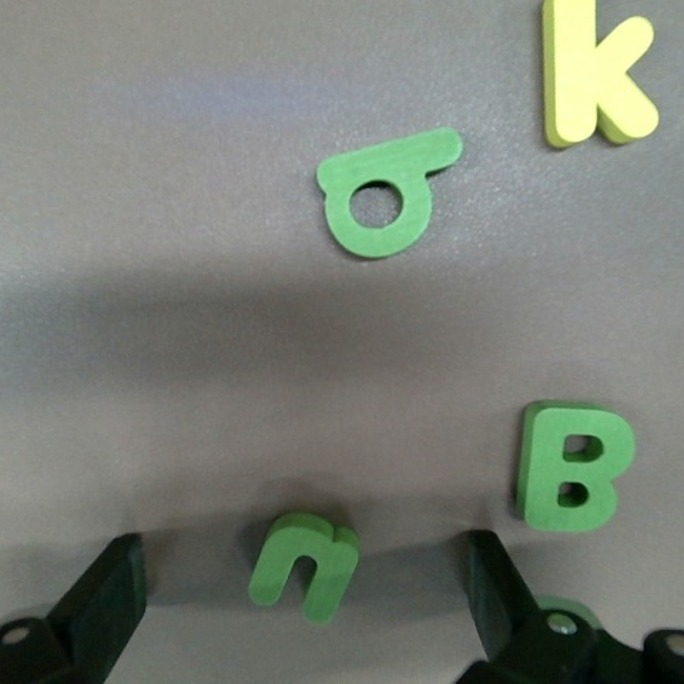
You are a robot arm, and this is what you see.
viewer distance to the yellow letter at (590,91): 11.8 cm
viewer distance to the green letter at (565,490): 13.8 cm
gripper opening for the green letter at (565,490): 2.4 cm
